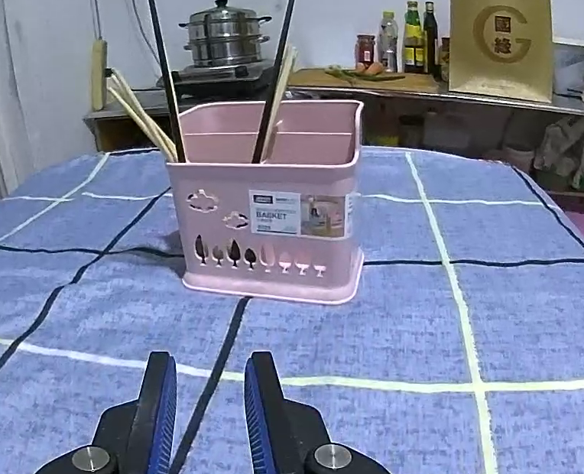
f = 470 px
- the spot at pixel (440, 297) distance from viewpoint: 0.358 m
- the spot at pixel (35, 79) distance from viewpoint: 1.171 m
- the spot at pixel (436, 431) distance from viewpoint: 0.243 m
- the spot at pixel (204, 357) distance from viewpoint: 0.308 m
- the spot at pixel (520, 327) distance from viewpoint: 0.319 m
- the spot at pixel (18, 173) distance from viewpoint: 1.215 m
